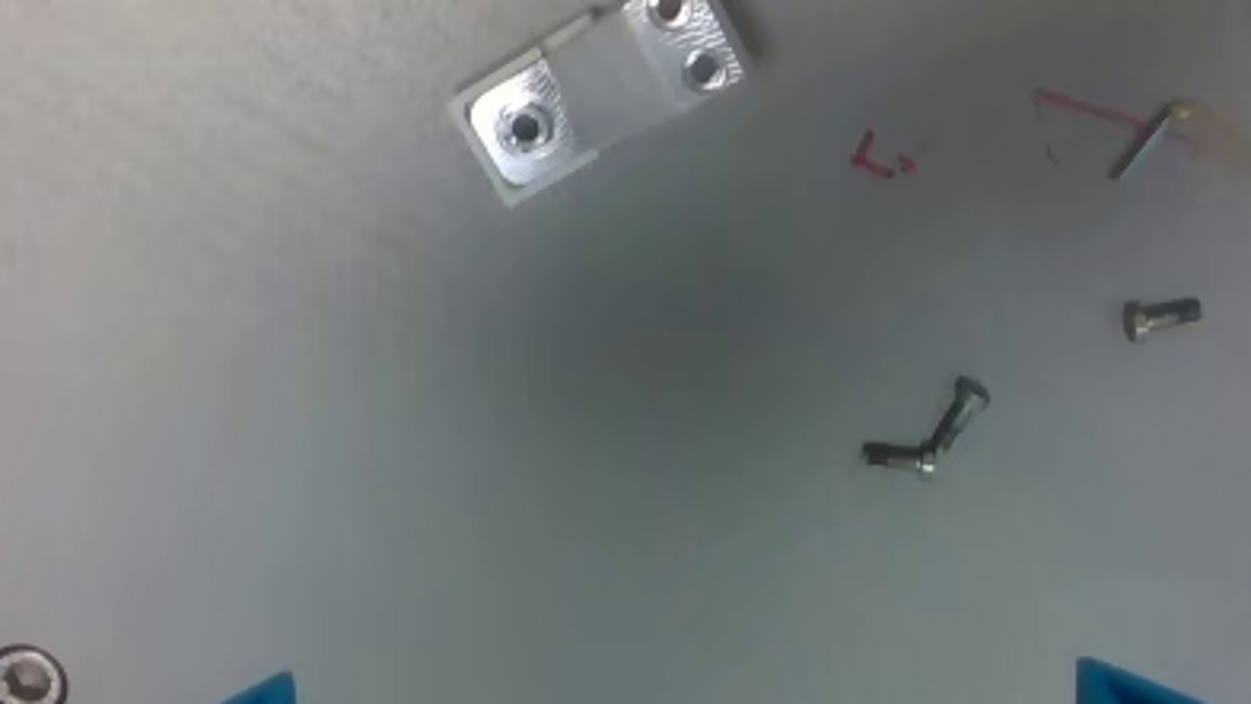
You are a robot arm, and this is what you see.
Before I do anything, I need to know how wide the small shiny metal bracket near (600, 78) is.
2.2 cm
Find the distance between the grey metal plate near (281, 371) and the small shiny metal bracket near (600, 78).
9.2 cm
